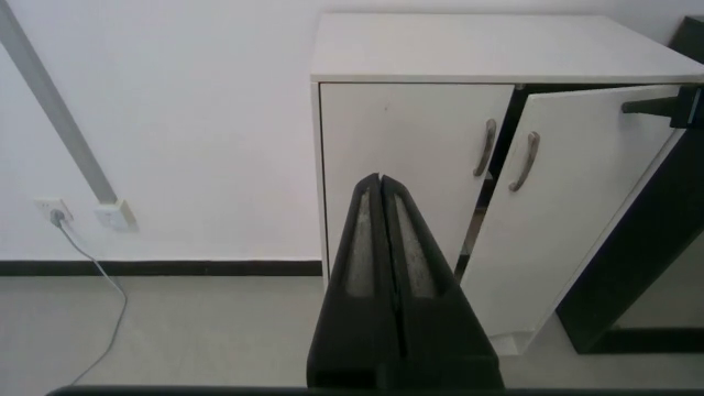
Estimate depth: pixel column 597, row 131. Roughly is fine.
~45cm

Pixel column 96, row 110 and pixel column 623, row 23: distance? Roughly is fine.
~97cm

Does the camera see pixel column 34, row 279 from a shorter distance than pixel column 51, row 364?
No

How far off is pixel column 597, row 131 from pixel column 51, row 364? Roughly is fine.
~120cm

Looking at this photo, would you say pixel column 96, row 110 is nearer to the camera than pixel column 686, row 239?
No

